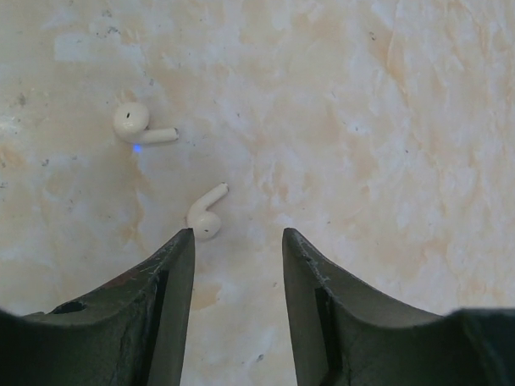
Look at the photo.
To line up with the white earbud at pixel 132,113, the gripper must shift left.
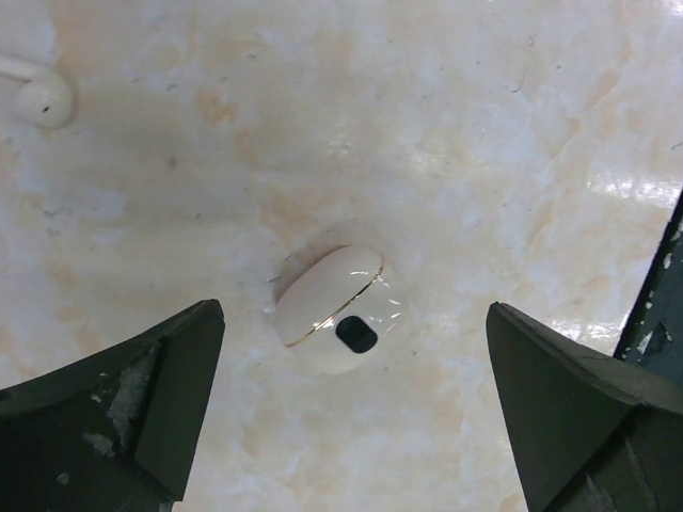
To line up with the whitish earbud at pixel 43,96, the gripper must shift left.
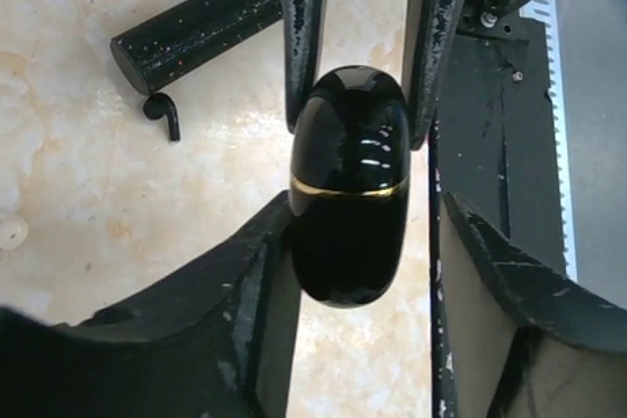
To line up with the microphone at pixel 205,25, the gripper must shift left.
